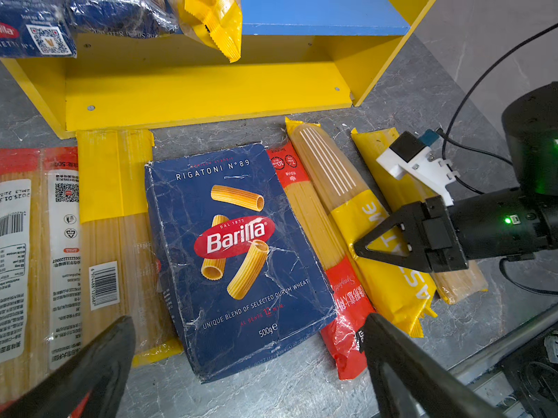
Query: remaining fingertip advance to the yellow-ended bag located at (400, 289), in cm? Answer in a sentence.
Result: The approach-axis offset between the TCP and the yellow-ended bag located at (400, 289) is 13.4 cm.
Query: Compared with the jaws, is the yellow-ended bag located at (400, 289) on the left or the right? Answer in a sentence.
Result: From the hand's current position, the yellow-ended bag located at (400, 289) is to the right.
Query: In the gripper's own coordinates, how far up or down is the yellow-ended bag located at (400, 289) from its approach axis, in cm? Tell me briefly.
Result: You'd move 11.8 cm down.
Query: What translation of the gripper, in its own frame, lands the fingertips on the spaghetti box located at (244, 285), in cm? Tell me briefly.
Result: Move 0.3 cm left, 8.0 cm down and 10.6 cm forward.
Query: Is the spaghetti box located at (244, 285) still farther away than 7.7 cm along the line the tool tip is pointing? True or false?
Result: true
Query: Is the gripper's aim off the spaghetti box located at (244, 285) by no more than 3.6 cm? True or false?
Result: false
